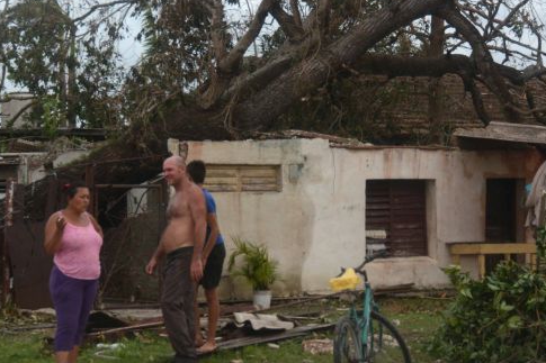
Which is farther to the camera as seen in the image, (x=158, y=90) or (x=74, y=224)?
(x=158, y=90)

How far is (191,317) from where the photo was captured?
33.3ft

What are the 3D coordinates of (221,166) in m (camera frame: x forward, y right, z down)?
(15.90, -0.75, -0.21)

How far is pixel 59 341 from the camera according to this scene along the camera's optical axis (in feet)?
30.9

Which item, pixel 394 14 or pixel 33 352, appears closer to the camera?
pixel 33 352

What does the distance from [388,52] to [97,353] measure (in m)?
11.9

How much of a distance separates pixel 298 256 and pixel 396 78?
5.97 metres

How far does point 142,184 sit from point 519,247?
608cm

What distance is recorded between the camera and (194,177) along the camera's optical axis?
1112 cm

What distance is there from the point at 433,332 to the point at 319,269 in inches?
165

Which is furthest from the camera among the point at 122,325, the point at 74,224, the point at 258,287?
the point at 258,287

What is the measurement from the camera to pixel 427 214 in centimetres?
1751

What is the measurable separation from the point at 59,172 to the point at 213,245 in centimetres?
582

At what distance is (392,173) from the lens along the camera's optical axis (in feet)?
55.6

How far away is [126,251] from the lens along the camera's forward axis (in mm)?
16042

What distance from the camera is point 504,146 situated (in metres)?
17.7

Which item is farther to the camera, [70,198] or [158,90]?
[158,90]

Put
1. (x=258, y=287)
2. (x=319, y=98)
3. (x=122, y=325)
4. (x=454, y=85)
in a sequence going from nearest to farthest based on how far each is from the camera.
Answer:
(x=122, y=325) < (x=258, y=287) < (x=319, y=98) < (x=454, y=85)

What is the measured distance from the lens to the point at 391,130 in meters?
21.8

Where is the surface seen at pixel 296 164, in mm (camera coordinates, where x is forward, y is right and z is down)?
(16203, 347, -249)

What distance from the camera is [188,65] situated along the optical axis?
17.8m

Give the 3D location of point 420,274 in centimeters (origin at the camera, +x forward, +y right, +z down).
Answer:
(1712, 228, 145)

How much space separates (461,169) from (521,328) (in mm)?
7412
